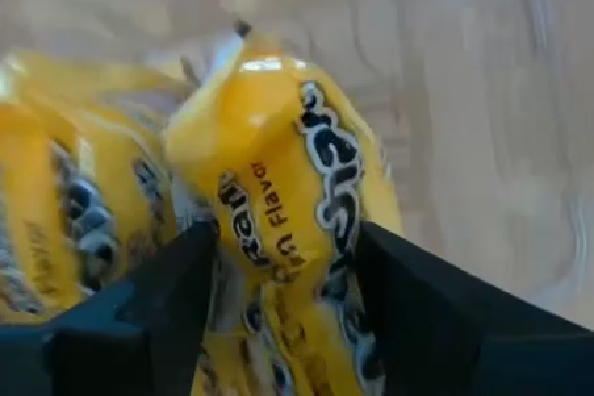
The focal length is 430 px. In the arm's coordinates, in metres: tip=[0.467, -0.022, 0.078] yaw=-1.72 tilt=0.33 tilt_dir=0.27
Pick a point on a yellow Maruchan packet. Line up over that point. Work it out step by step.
Yellow Maruchan packet: pixel (293, 207)
Spot straight below the gripper: (282, 237)
Gap right in the image ≈ 0.004 m
Gap up in the image ≈ 0.010 m
Image right, in the arm's axes = (cos(yaw), sin(yaw)) = (cos(-1.72), sin(-1.72)) = (-0.149, -0.989)
Image up, in the arm's axes = (-sin(yaw), cos(yaw)) = (0.989, -0.149)
Move = gap right × image right + gap up × image up = 0.004 × (-0.149, -0.989) + 0.010 × (0.989, -0.149) = (0.009, -0.005) m
Goal = tip + move = (0.467, -0.022) + (0.009, -0.005) = (0.476, -0.027) m
Distance to move = √(0.009² + (-0.005)²) = 0.010 m
Lined up already (within 0.02 m)? 0.010 < 0.02, so yes
